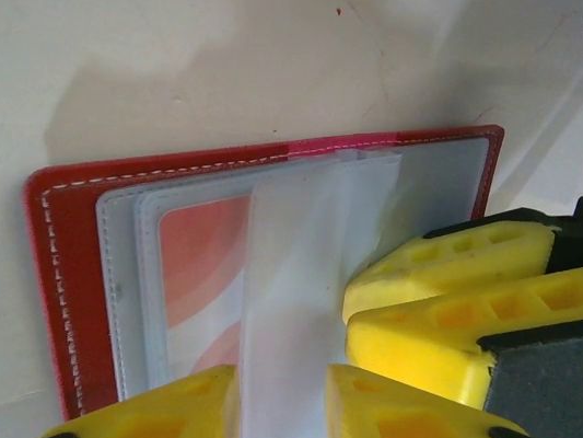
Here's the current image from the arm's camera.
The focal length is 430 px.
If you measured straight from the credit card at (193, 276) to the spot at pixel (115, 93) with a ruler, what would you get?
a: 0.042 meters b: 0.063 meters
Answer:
a
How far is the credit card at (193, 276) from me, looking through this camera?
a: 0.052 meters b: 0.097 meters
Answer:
b
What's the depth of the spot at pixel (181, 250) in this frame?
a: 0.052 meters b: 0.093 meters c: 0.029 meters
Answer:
b
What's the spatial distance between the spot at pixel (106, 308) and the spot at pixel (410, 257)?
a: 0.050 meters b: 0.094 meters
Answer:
b
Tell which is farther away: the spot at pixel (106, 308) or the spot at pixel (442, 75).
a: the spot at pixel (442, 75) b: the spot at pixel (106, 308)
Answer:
a
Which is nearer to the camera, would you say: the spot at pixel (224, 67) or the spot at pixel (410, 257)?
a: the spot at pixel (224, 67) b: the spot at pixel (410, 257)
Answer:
a
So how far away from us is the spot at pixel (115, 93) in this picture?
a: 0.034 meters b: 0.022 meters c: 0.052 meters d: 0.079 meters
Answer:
d
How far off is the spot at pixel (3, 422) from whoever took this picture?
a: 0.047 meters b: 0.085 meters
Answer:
b
